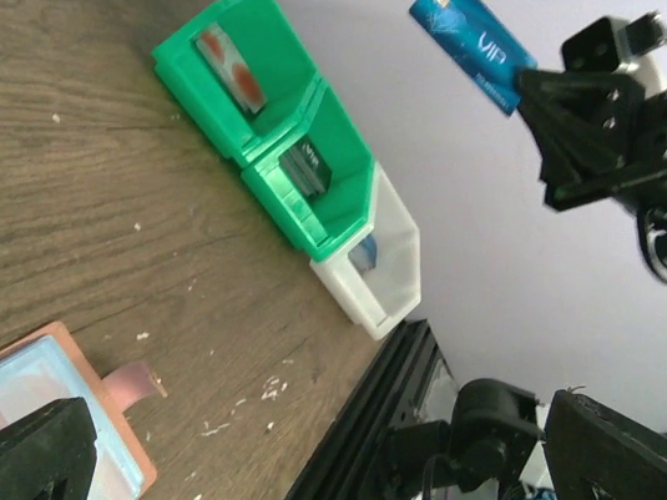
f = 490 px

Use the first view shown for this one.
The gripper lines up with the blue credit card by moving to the right.
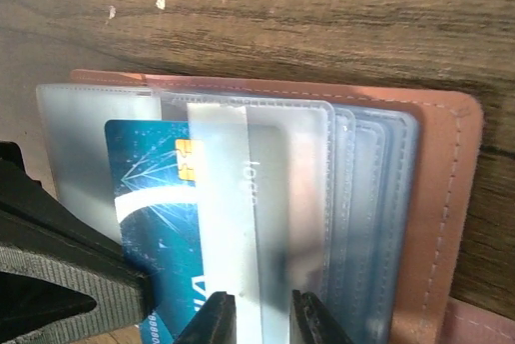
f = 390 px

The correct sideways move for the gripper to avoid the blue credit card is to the right.
